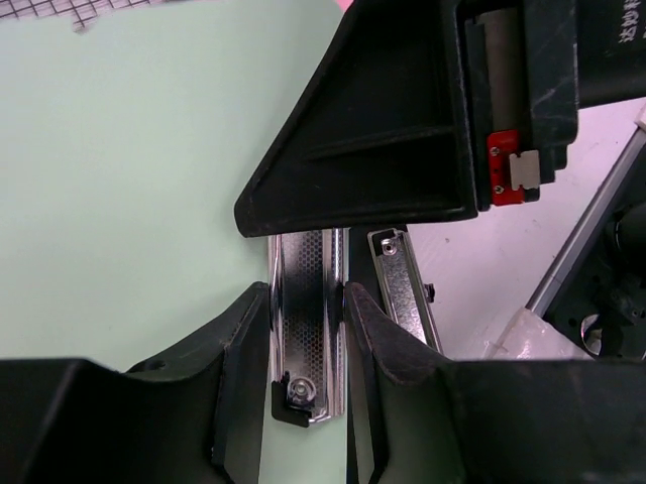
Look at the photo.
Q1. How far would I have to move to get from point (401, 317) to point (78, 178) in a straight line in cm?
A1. 20.4

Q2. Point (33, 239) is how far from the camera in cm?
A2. 18.3

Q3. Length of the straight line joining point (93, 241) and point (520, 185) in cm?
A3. 18.0

